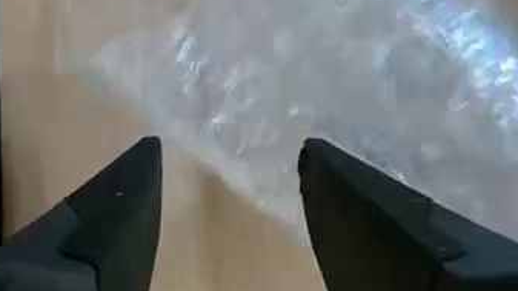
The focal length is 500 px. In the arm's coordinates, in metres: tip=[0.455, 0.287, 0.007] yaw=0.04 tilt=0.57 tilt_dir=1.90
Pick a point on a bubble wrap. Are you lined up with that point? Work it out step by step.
Bubble wrap: at (338, 48)
Going straight down, the gripper lands at: (255, 168)
Gap right in the image ≈ 0.024 m
Gap up in the image ≈ 0.035 m
Image right, in the arm's axes = (cos(yaw), sin(yaw)) = (cos(0.04), sin(0.04)) = (0.999, 0.040)
Image up, in the arm's axes = (-sin(yaw), cos(yaw)) = (-0.040, 0.999)
Move = gap right × image right + gap up × image up = 0.024 × (0.999, 0.040) + 0.035 × (-0.040, 0.999) = (0.023, 0.036) m
Goal = tip + move = (0.455, 0.287) + (0.023, 0.036) = (0.478, 0.323) m
Length of the move = √(0.023² + 0.036²) = 0.043 m
Lined up (within 0.02 m)? 0.043 ≥ 0.02, so no
